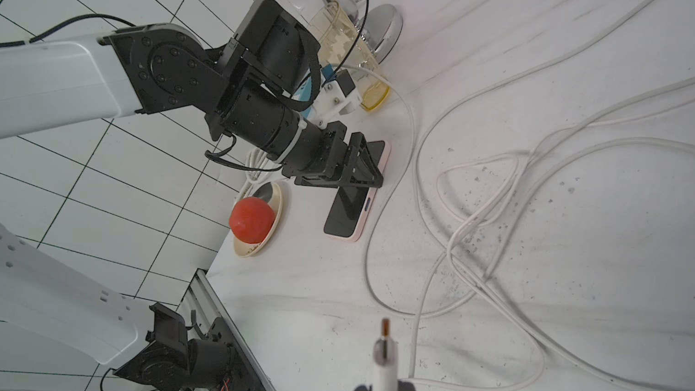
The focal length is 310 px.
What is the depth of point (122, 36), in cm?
24.5
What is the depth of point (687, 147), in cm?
23.6
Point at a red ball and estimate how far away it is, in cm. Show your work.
Pixel: (253, 215)
Edge pixels: (232, 210), (270, 229)
Size in the image = √((270 - 232)² + (229 - 210)²) = 42 px
Actual size ≈ 7.4 cm
Depth = focal length · actual size / size in the image = 310 · 7.4 / 42 = 54.6 cm
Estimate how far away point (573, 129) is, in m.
0.298
